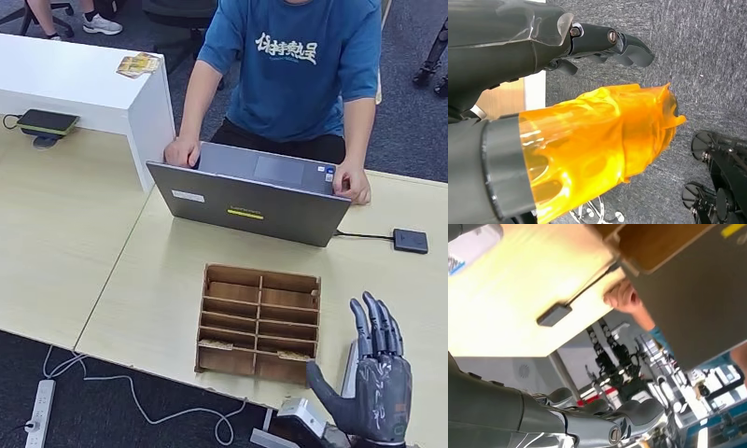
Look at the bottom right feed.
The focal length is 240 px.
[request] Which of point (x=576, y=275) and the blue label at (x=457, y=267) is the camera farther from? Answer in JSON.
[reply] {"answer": "point (x=576, y=275)"}
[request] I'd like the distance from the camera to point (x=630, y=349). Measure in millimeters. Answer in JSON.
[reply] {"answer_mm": 2656}
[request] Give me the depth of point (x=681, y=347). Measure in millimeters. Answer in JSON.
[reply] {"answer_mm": 313}
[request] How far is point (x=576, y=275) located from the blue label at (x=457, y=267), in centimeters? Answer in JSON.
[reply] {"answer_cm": 22.0}
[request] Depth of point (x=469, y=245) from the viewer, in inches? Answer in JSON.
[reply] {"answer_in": 10.0}
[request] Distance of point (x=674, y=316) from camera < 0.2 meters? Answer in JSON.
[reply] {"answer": false}
